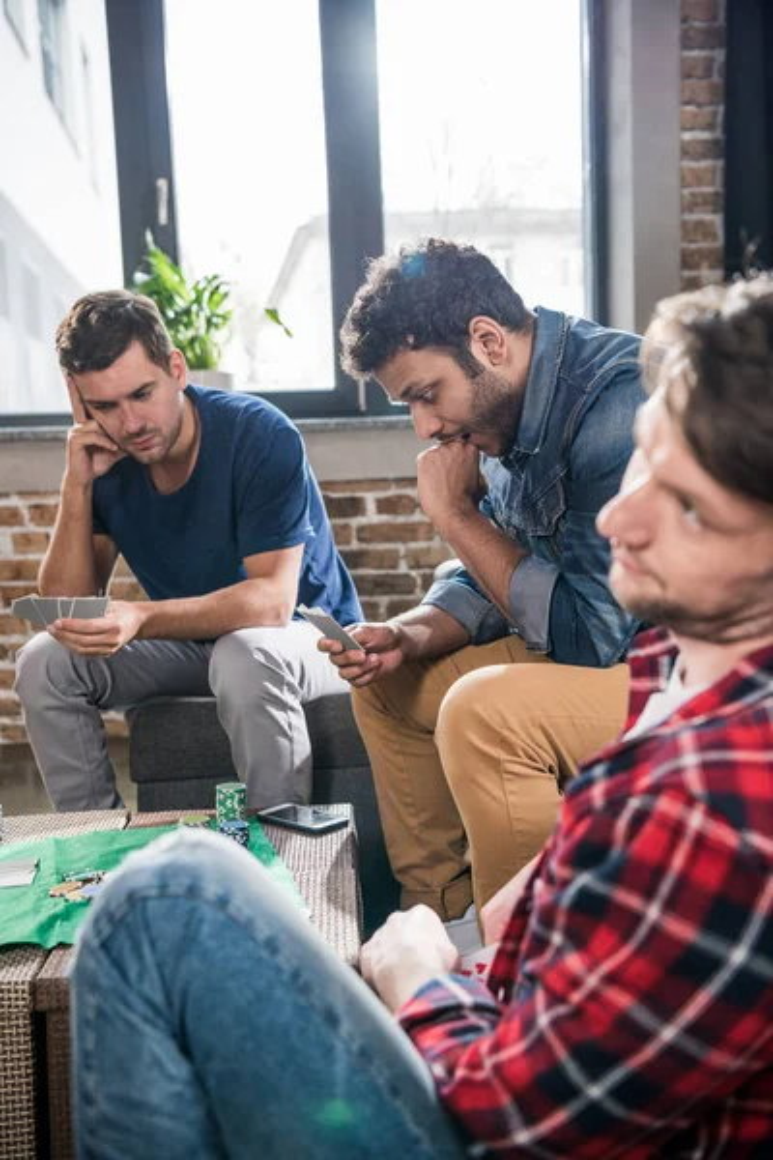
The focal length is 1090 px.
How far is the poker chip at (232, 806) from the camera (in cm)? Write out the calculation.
Edge pixels: (230, 781), (230, 823)
Actual span across the view ≈ 6.4 cm
Span in the image = 823 − 781 = 42 px
Distance from the camera = focal length × actual span ÷ span in the image = 1090 × 6.4 ÷ 42 = 166.1 cm
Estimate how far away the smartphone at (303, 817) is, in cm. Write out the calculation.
Edge pixels: (256, 815), (350, 823)
Actual span across the view ≈ 14.8 cm
Span in the image = √((350 − 256)² + (823 − 815)²) = 94 px
Distance from the camera = focal length × actual span ÷ span in the image = 1090 × 14.8 ÷ 94 = 171.6 cm
